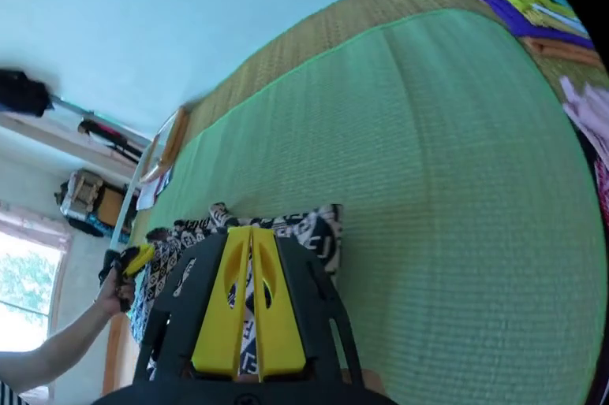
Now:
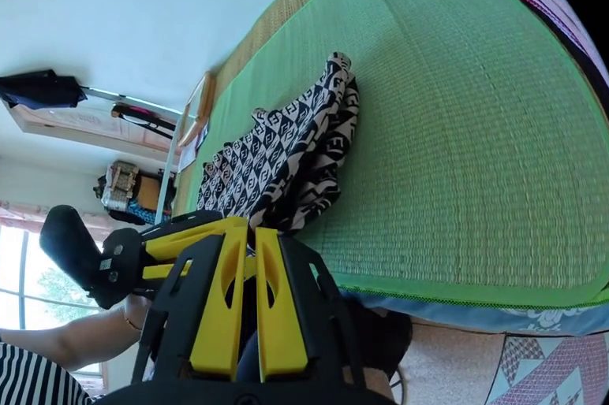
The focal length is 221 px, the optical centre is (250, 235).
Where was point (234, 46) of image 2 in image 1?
[214, 84]
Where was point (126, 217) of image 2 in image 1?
[85, 227]
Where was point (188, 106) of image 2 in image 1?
[157, 138]
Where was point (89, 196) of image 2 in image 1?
[50, 201]
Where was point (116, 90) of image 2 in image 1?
[85, 105]
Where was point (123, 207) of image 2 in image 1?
[82, 218]
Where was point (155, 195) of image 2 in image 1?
[116, 211]
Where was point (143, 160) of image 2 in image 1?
[109, 173]
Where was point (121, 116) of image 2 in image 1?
[87, 132]
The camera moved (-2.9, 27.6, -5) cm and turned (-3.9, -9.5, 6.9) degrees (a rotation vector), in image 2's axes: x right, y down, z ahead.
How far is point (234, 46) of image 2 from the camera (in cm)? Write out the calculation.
Same point in image 1: (214, 84)
Lens distortion: too large to triangulate
Depth by eye ≈ 104.2 cm
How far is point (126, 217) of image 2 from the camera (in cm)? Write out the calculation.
Same point in image 1: (85, 227)
Lens distortion: too large to triangulate
Depth by eye ≈ 348.6 cm
